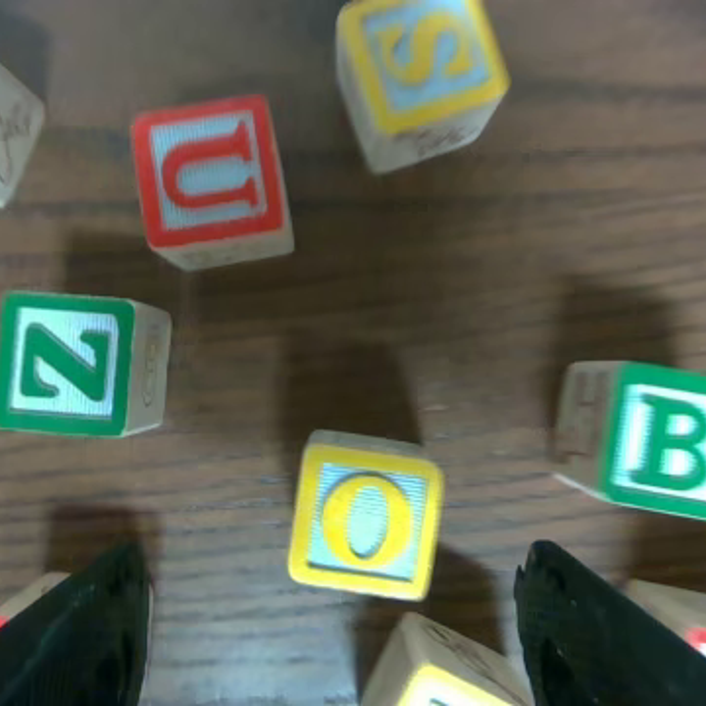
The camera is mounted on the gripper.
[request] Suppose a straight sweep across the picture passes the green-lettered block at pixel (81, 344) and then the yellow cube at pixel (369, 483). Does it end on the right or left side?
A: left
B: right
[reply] B
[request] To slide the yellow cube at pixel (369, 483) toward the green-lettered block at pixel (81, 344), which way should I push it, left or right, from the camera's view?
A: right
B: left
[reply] B
